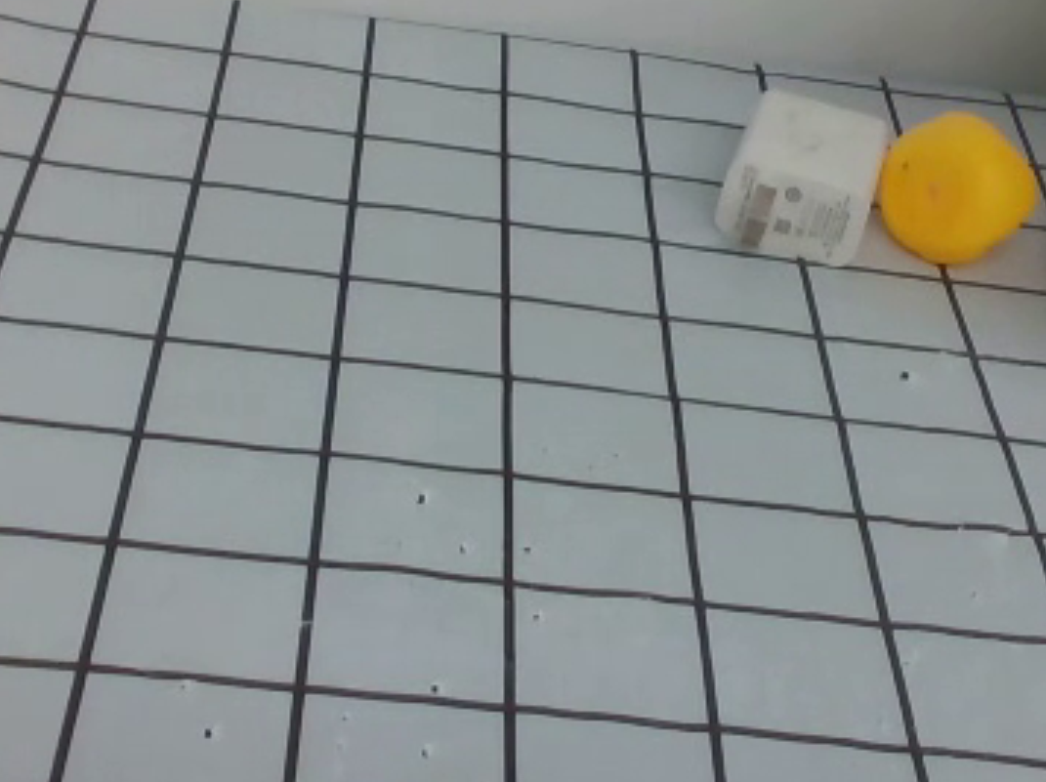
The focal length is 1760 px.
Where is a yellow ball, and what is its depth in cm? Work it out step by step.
Position in the image: (956, 188)
Edge pixels: (900, 240), (1003, 137)
Apparent size = sqrt((1003 - 900)^2 + (240 - 137)^2) = 146 px
Real size ≈ 4.8 cm
Distance = focal length * real size / apparent size = 1760 * 4.8 / 146 = 57.9 cm
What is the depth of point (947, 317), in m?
0.597
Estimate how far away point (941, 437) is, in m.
0.544
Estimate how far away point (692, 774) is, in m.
0.425
